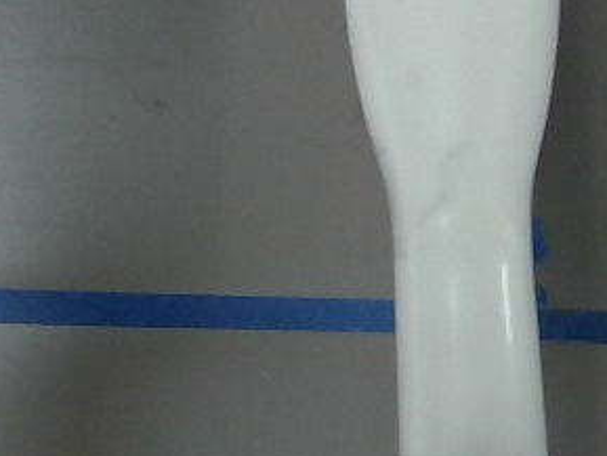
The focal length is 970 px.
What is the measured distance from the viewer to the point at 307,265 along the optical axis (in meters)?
0.285

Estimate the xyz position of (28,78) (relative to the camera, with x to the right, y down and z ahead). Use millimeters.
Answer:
(-76, -42, 280)

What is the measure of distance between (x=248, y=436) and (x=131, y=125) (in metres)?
0.097

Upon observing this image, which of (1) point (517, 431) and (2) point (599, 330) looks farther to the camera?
(2) point (599, 330)

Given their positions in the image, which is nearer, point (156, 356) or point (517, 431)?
point (517, 431)

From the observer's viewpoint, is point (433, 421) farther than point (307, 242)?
No

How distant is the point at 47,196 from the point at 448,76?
15.6cm

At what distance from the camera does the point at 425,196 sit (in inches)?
6.38

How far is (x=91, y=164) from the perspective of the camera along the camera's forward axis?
283 mm

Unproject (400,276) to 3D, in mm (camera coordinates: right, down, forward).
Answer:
(16, 8, 164)

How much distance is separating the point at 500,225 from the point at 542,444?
3.6 cm

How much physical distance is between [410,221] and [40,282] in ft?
0.511

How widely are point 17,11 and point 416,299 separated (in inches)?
6.67

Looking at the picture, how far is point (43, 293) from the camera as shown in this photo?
28.7 centimetres

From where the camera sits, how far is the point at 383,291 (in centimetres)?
28.6

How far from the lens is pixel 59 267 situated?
0.286 meters

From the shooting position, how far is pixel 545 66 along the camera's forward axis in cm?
16.9

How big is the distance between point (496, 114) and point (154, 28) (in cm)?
14.2

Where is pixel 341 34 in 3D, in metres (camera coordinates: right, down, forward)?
(0.011, -0.055, 0.277)

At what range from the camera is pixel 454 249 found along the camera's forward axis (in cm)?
15.9

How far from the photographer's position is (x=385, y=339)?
0.944 feet
